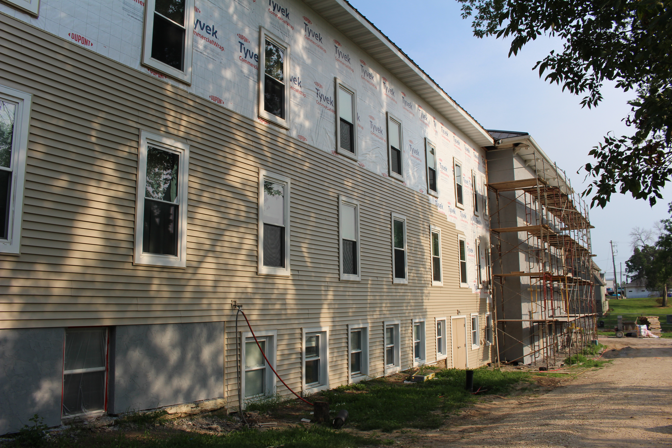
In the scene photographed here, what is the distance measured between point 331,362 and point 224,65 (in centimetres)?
749

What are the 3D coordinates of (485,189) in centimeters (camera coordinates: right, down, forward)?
(789, -183, 2553)

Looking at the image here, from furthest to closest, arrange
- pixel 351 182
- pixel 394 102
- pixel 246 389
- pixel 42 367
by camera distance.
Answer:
pixel 394 102 > pixel 351 182 > pixel 246 389 > pixel 42 367

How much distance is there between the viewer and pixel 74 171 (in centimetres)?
694

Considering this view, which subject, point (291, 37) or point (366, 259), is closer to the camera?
point (291, 37)

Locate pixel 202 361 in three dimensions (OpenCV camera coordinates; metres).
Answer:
(-2.35, 2.42, 8.52)

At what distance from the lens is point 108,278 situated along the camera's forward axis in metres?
7.19

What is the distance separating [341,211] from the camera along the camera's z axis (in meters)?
13.2

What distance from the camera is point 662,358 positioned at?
24562 mm

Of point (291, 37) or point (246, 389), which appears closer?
point (246, 389)

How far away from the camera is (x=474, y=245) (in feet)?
76.0

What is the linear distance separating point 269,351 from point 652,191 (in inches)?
302

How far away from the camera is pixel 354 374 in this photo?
43.5ft

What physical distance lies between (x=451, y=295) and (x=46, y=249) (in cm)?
1629

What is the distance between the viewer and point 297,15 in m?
12.2

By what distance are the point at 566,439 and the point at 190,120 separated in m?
8.48

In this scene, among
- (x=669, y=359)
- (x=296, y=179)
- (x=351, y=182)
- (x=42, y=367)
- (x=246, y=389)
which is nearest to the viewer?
(x=42, y=367)

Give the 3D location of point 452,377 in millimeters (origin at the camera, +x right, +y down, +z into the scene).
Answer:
(3635, 4775, 15062)

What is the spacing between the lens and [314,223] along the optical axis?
1205cm

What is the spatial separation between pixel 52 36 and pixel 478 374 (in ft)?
50.5

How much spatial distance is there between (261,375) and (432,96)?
13558 mm

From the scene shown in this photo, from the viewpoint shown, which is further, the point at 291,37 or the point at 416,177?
the point at 416,177

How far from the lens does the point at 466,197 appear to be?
23.1 meters
